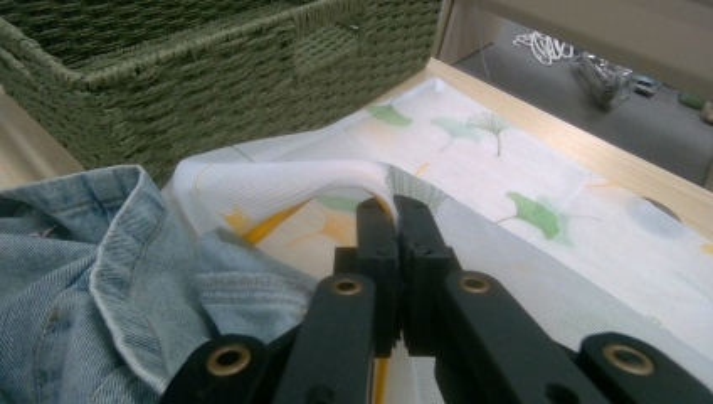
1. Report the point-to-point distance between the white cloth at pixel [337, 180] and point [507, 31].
around 2389mm
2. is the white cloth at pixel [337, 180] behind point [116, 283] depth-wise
no
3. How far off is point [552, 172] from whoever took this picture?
around 353mm
